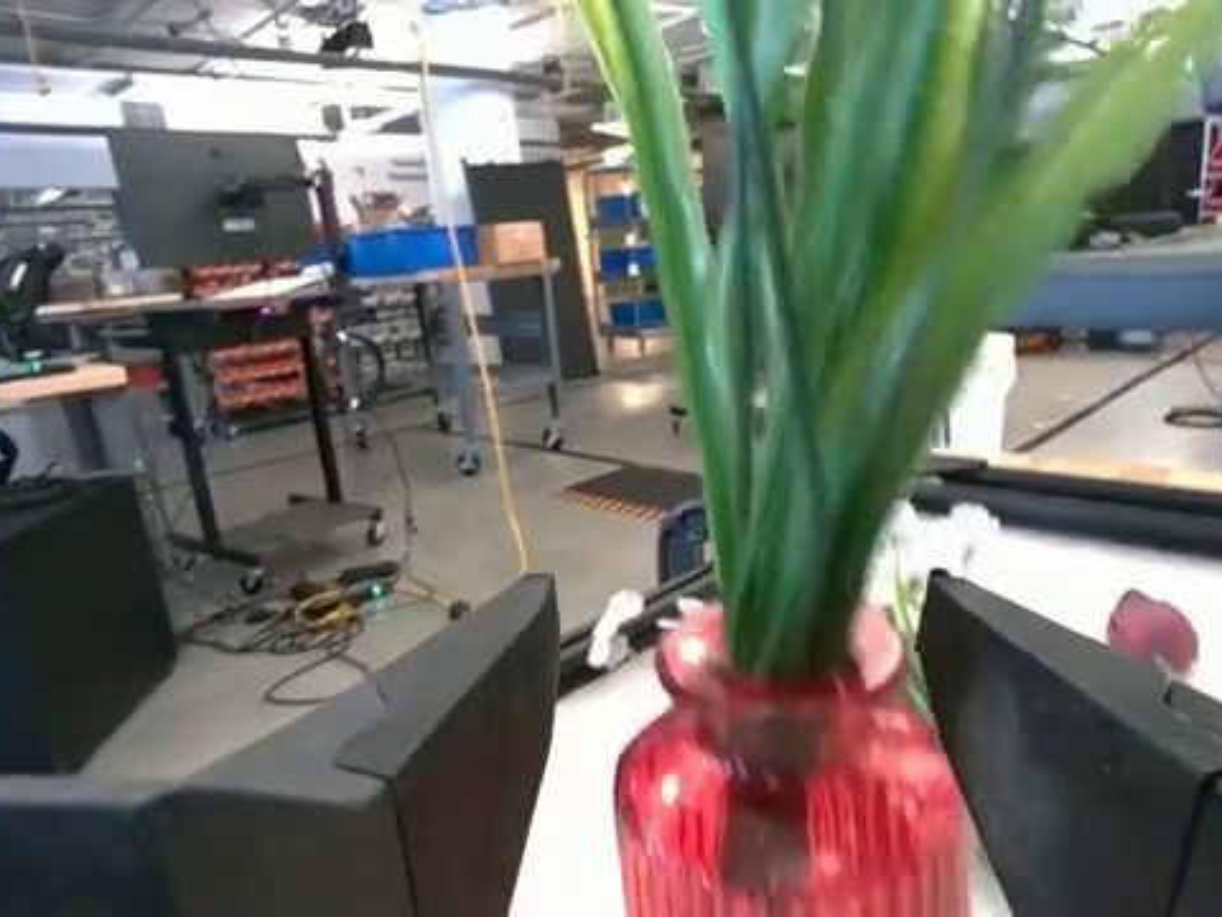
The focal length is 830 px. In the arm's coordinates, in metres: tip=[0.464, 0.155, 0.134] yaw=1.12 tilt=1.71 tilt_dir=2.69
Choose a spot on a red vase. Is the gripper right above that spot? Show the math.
Red vase: at (790, 798)
Spot straight below the gripper: (745, 619)
Error right in the image ≈ 0.004 m
Error up in the image ≈ -0.016 m
Image right, in the arm's axes = (cos(yaw), sin(yaw)) = (cos(1.12), sin(1.12)) = (0.436, 0.900)
Image up, in the arm's axes = (-sin(yaw), cos(yaw)) = (-0.900, 0.436)
Move = error right · image right + error up · image up = 0.004 · (0.436, 0.900) + (-0.016) · (-0.900, 0.436) = (0.016, -0.003) m
New position = tip + move = (0.464, 0.155) + (0.016, -0.003) = (0.480, 0.152) m
Distance to move = √(0.016² + (-0.003)²) = 0.016 m
Lined up (within 0.02 m)? 0.016 < 0.02, so yes
